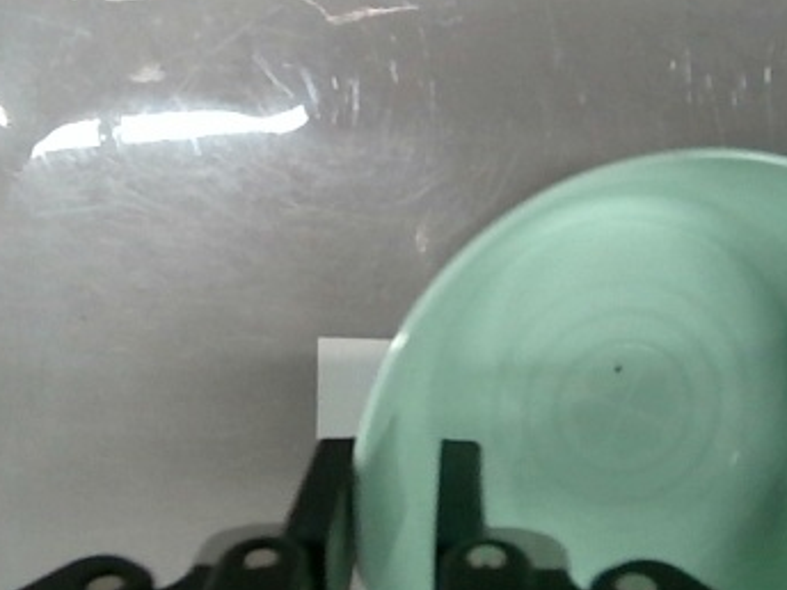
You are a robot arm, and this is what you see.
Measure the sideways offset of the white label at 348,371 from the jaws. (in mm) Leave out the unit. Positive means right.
-13
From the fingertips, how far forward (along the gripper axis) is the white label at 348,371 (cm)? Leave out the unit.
4.2
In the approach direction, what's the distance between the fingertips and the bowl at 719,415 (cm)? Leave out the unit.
4.2
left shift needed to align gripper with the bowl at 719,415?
no
